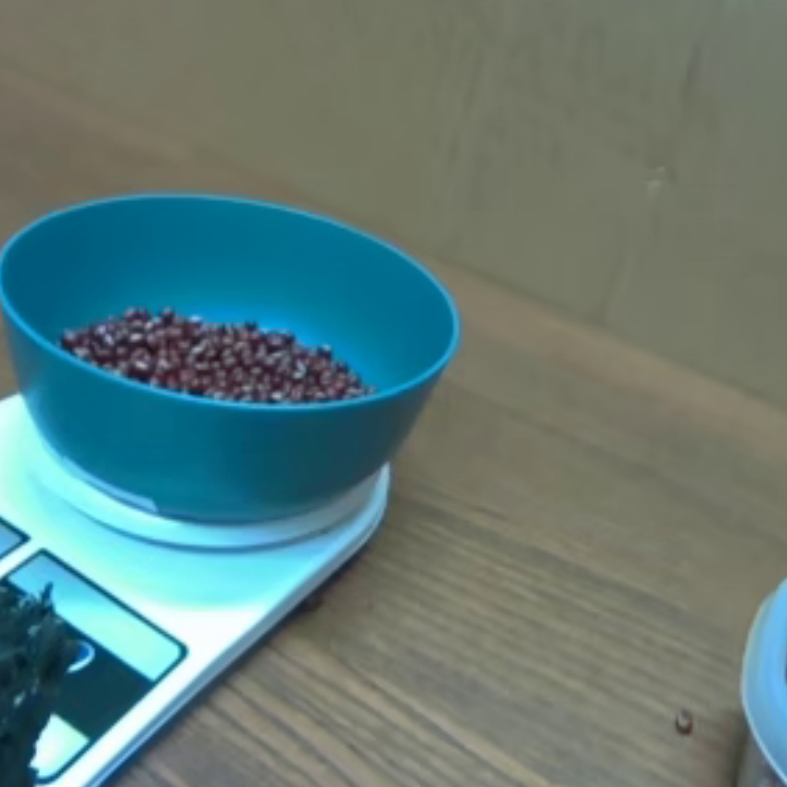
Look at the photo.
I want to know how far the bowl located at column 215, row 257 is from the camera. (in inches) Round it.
16in.
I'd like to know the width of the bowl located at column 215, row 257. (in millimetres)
152mm.
